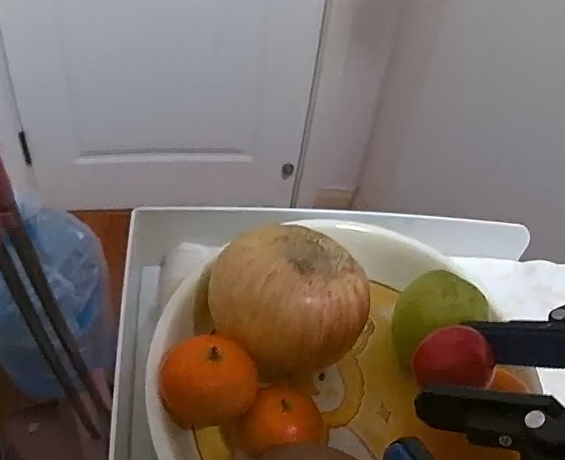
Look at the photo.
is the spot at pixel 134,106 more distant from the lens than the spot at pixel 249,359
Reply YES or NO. YES
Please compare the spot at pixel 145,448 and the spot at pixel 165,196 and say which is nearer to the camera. The spot at pixel 145,448
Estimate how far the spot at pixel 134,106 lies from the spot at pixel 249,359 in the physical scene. 105.4 centimeters
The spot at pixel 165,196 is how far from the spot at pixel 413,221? 113.2 centimeters
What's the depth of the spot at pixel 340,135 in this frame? 127.9 centimeters
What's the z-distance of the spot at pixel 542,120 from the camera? 63.4 centimeters
